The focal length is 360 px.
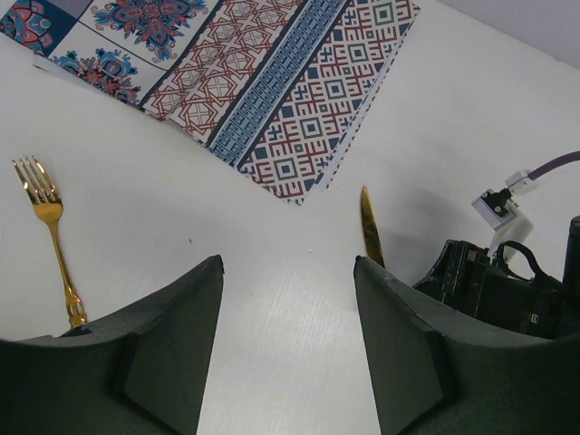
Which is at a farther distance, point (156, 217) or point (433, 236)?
point (433, 236)

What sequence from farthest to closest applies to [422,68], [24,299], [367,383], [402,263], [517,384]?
[422,68] → [402,263] → [367,383] → [24,299] → [517,384]

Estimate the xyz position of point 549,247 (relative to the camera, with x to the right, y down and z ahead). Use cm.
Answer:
(34.9, 3.3, 47.6)

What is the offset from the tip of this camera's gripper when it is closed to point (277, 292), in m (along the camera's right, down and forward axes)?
(-0.014, 0.060, 0.250)

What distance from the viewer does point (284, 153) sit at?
1.378 feet

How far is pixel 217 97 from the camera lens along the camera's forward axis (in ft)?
1.270

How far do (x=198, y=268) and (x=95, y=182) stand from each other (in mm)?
313

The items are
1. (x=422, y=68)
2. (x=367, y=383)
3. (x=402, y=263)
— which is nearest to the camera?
(x=367, y=383)

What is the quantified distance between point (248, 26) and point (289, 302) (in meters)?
0.326

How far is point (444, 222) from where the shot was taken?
451 mm

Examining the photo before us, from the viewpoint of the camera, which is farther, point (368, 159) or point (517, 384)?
point (368, 159)

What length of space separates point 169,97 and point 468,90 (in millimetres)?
393

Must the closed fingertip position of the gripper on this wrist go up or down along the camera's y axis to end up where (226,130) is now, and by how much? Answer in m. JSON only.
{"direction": "up", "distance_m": 0.123}

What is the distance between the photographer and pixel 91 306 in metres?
0.362

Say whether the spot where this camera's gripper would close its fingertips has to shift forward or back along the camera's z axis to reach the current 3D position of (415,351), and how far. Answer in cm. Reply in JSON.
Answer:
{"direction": "back", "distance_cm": 7.3}

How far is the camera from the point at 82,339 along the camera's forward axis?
2.52 inches

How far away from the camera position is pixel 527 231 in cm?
33.0

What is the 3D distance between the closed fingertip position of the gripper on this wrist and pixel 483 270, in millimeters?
230

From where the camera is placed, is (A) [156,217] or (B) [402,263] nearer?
(A) [156,217]

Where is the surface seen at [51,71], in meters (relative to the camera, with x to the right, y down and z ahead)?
(-0.263, -0.166, 0.383)

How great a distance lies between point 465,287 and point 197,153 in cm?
30.8

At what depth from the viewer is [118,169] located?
1.262 ft

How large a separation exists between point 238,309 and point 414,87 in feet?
1.185

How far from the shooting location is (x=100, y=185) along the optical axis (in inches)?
14.92

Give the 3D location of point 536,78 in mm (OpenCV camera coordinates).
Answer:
(356, -210, 510)

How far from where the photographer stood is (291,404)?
15.22 inches

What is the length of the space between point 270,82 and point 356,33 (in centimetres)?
14.1
